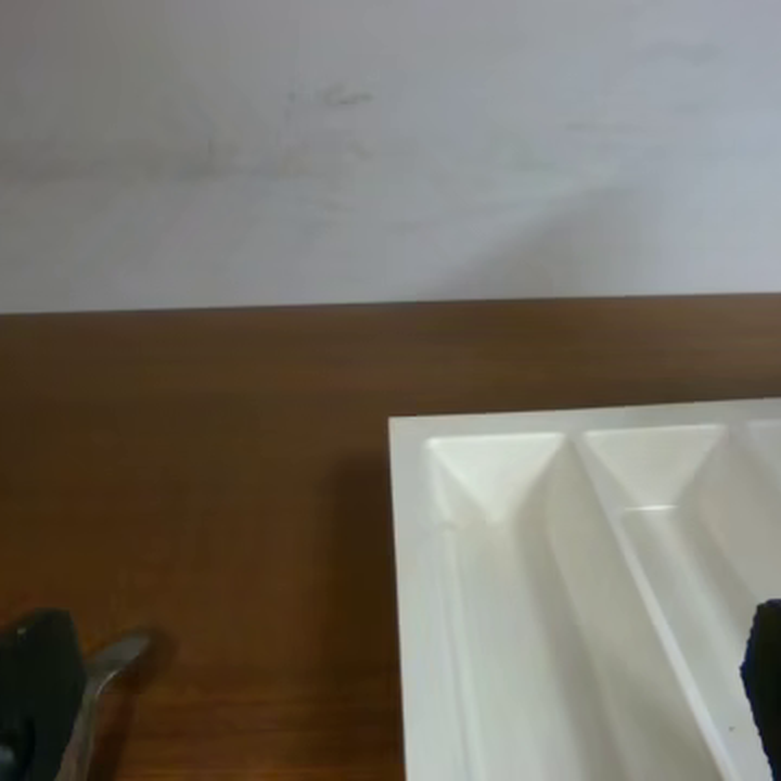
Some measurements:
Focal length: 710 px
Based on the wrist camera, what up or down move of the end effector aligns it with the spoon seen at <116, 658> in centimetres? Roughly is fine.
=> Relative to where the jaws point in the wrist view, the spoon seen at <116, 658> is 16cm down.
The spoon seen at <116, 658>: how far in front of the fingers, along the direction the hand points in centimetres? Roughly is fine.
=> Looking down the gripper's axis, the fingertips are behind the spoon seen at <116, 658> by 14cm.
Quick one: is the spoon seen at <116, 658> leftward of the tool tip? (yes/no)
=> Yes
